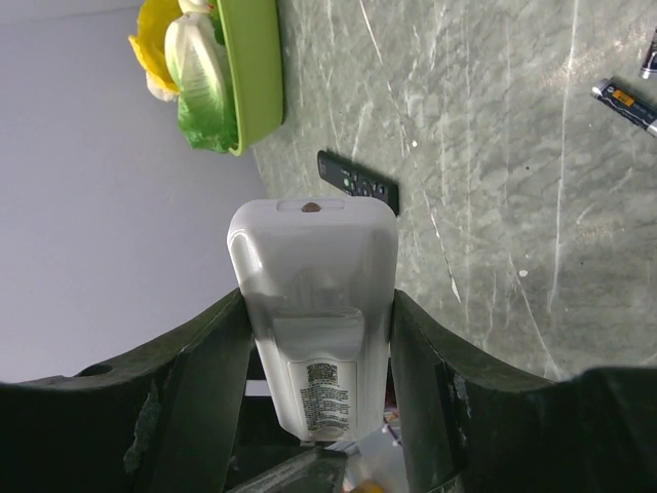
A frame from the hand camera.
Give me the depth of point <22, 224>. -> 70.4 centimeters
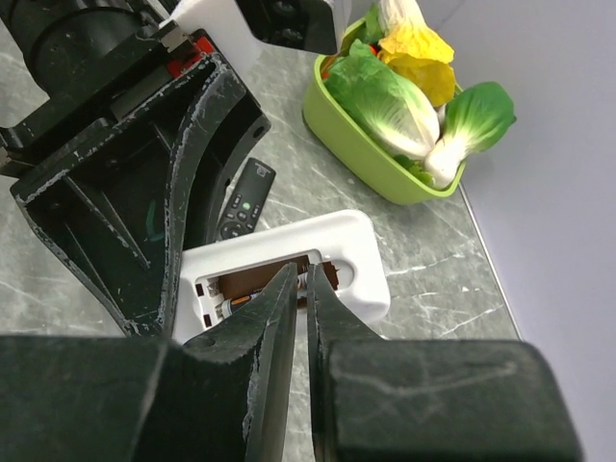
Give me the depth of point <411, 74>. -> 57.0 centimeters
